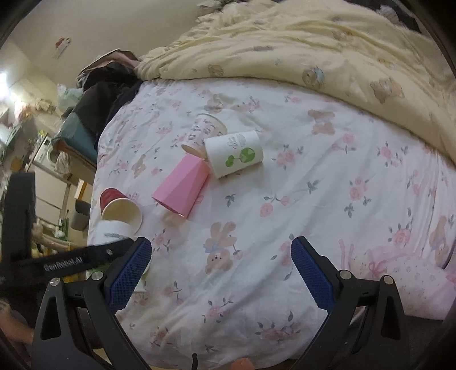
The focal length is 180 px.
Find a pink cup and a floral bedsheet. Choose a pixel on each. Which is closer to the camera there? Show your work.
Pink cup: at (178, 191), depth ≈ 26.1 cm
Floral bedsheet: at (341, 178), depth ≈ 20.2 cm
Depths: 20.2 < 26.1
Closer to the camera: floral bedsheet
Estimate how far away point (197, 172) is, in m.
0.281
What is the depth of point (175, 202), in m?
0.257
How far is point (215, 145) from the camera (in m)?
0.252
